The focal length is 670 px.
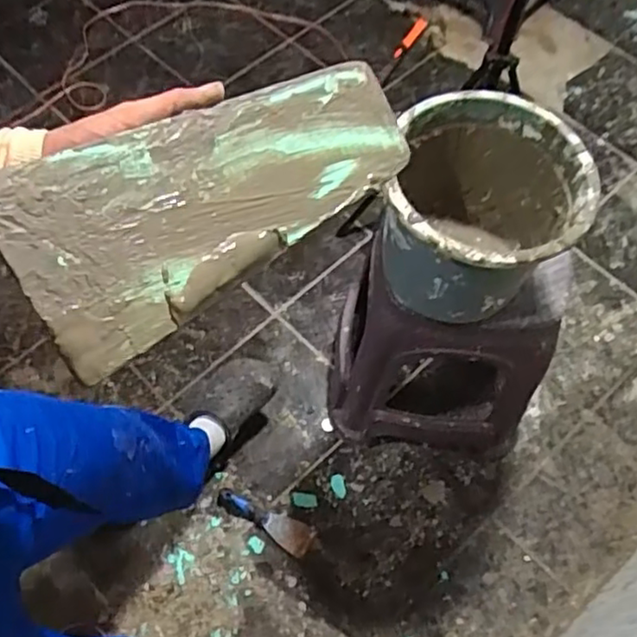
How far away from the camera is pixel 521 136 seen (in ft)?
2.88

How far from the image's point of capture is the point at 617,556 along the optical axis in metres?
1.22

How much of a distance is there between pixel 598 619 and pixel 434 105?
0.82 m

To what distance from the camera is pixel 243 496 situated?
1.25 m

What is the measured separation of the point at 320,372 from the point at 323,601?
45.3 cm

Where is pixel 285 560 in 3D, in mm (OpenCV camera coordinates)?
(-61, 447, 1193)

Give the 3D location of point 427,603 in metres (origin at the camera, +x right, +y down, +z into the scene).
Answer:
(0.198, 0.519, 1.178)

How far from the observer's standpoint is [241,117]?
414mm

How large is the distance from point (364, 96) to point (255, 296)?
3.220 ft

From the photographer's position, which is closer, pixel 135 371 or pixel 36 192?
pixel 36 192

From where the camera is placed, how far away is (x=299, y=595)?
116.4 centimetres

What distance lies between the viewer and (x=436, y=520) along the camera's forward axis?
49.09 inches

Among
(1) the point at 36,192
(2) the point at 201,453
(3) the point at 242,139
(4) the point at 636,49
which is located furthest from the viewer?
(4) the point at 636,49

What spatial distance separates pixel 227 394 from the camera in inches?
47.30

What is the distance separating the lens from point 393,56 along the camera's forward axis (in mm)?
1791

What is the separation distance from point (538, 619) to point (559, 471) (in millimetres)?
285

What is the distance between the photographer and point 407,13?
185.3 cm

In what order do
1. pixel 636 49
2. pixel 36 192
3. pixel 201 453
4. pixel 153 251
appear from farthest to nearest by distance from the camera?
1. pixel 636 49
2. pixel 201 453
3. pixel 153 251
4. pixel 36 192

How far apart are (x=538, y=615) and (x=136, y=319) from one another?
3.557ft

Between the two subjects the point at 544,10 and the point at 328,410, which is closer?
the point at 328,410

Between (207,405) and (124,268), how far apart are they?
0.88 metres

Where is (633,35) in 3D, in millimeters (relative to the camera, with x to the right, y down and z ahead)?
(823, -733, 1843)

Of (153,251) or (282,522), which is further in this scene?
(282,522)
